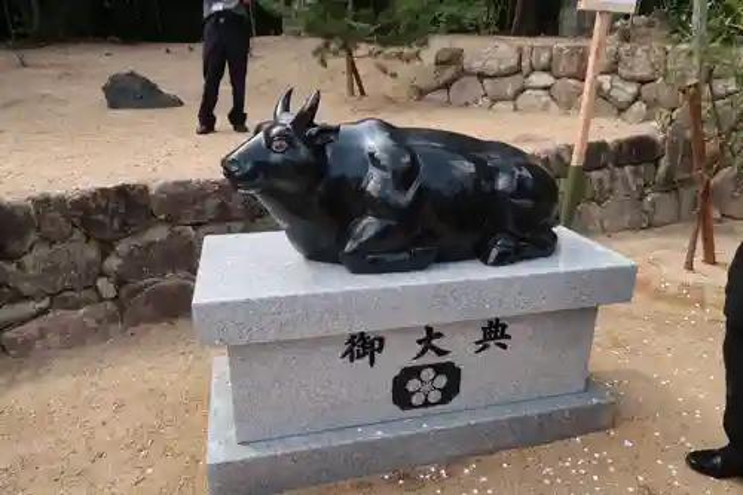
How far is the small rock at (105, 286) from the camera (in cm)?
380.7
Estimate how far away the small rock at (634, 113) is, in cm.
664.5
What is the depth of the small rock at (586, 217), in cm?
569.9
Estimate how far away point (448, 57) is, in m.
7.707
